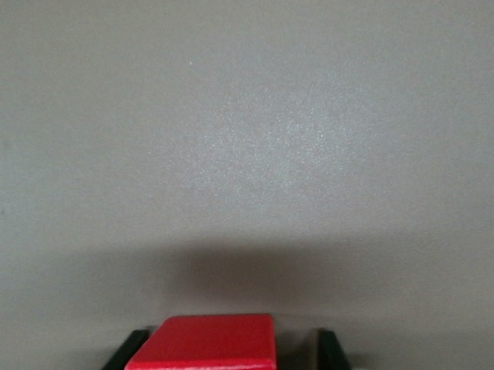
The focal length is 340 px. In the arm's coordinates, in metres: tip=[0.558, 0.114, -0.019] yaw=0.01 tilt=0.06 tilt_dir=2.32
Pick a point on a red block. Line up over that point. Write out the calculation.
Red block: at (205, 364)
Where the gripper would land: (233, 343)
Error right in the picture: about -0.003 m
Error up in the picture: about 0.018 m, ignoring height (the point only appears below the landing spot because of the viewpoint)
Picture right, in the arm's axes = (cos(yaw), sin(yaw)) = (cos(0.01), sin(0.01)) = (1.000, 0.010)
Picture up, in the arm's axes = (-sin(yaw), cos(yaw)) = (-0.010, 1.000)
Move = error right * picture right + error up * picture up = -0.003 * (1.000, 0.010) + 0.018 * (-0.010, 1.000) = (-0.003, 0.018) m
Goal = tip + move = (0.558, 0.114) + (-0.003, 0.018) = (0.555, 0.132) m
Distance to move = sqrt((-0.003)^2 + 0.018^2) = 0.018 m
Lined up already (within 0.02 m)? 0.018 < 0.02, so yes
